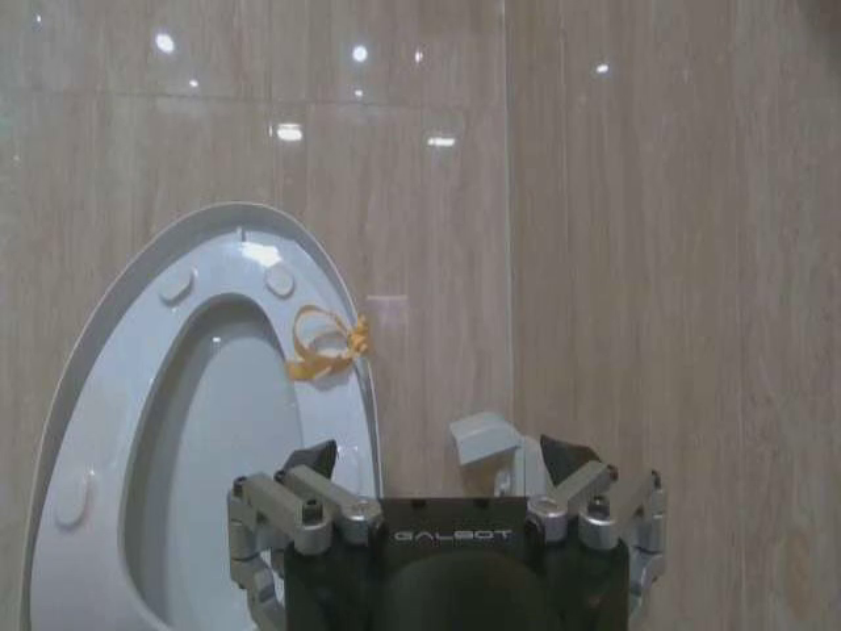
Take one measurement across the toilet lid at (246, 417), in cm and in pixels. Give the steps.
Real span ≈ 36.9 cm
Edges: (49, 417), (375, 417)
Span in the image = 375 − 49 = 326 px
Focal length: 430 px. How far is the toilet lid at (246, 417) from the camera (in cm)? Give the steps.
Distance = focal length × real span / span in the image = 430 × 36.9 / 326 = 48.7 cm
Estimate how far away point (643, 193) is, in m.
0.514
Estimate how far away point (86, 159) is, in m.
0.774
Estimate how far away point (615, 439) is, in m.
0.581
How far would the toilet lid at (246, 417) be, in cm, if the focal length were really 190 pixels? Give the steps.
Distance = focal length × real span / span in the image = 190 × 36.9 / 326 = 21.5 cm
